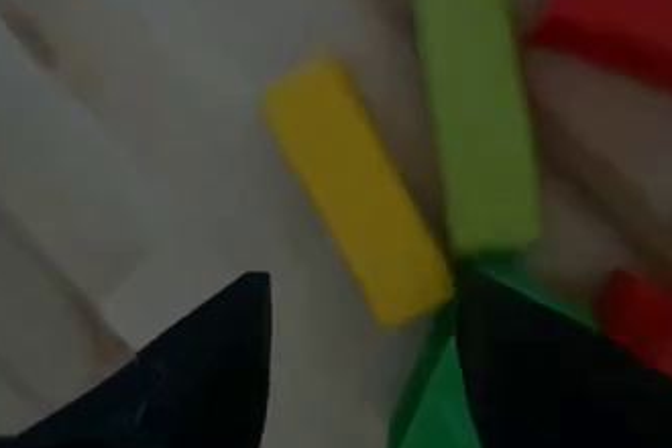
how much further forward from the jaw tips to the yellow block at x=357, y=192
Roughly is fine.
About 3 in.
